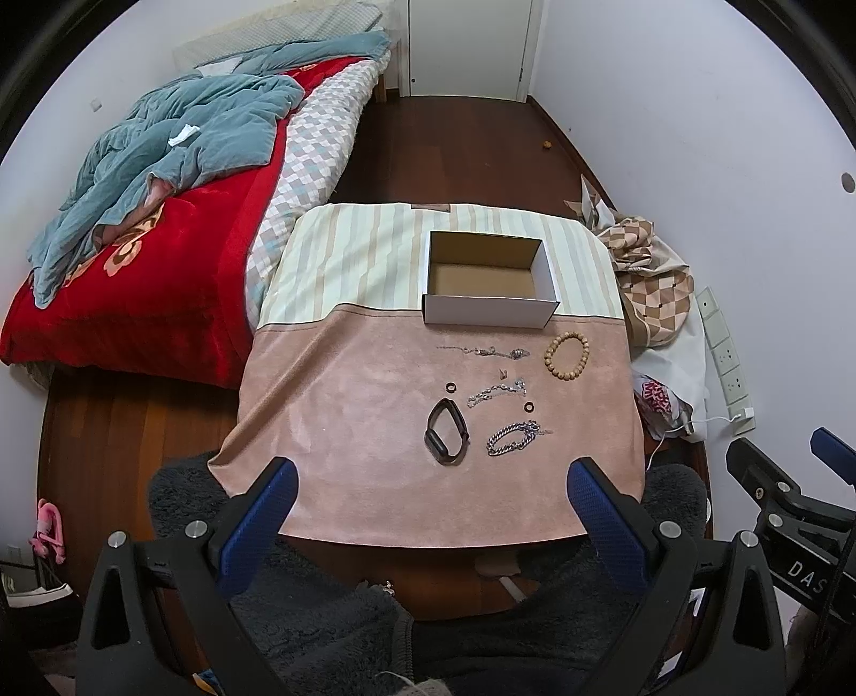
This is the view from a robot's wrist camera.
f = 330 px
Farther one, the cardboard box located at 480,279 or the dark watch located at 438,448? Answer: the cardboard box
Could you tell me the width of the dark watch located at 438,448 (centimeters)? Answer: approximately 6 cm
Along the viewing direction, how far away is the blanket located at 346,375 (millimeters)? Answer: approximately 432 mm
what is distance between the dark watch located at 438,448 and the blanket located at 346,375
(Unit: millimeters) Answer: approximately 156 mm
